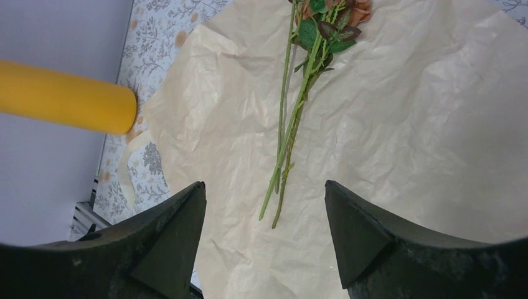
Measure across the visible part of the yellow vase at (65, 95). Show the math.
True span ≈ 10.5 cm
Endpoints: (60, 123), (70, 74)
Apparent span = √((70 − 60)² + (123 − 74)²) = 50 px
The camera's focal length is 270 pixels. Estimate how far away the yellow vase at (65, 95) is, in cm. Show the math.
Distance from the camera = focal length × true span ÷ apparent span = 270 × 10.5 ÷ 50 = 56.7 cm
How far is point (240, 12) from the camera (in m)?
0.47
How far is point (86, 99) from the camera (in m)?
0.56
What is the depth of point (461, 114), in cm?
28.3
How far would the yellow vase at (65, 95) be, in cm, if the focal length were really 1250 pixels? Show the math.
Distance from the camera = focal length × true span ÷ apparent span = 1250 × 10.5 ÷ 50 = 262.5 cm
